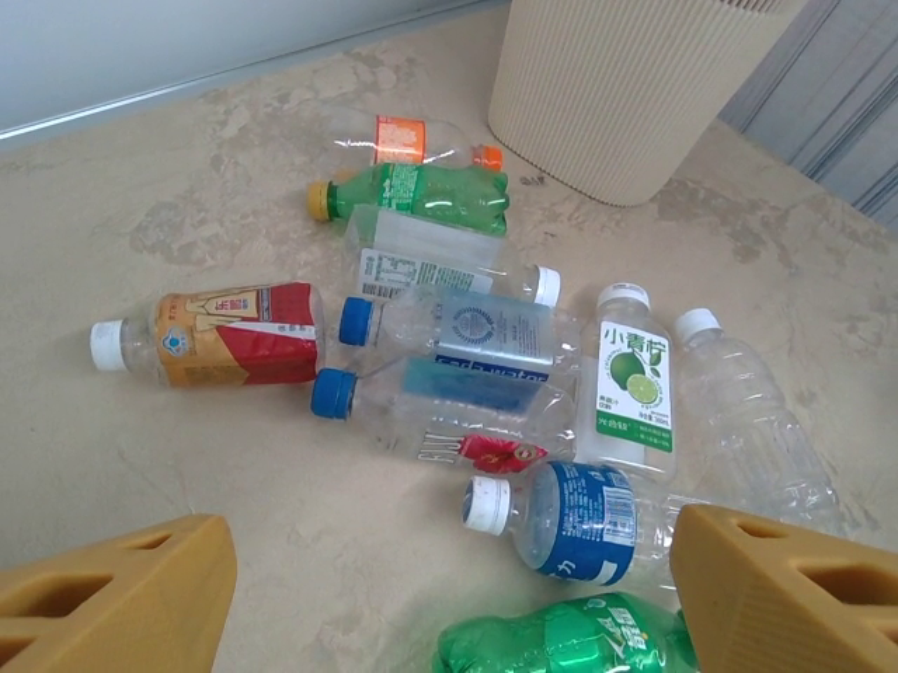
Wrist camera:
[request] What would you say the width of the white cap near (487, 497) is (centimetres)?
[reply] 2.5cm.
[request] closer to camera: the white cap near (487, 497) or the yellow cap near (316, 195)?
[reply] The white cap.
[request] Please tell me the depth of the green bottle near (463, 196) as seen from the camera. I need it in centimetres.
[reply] 42.5cm.
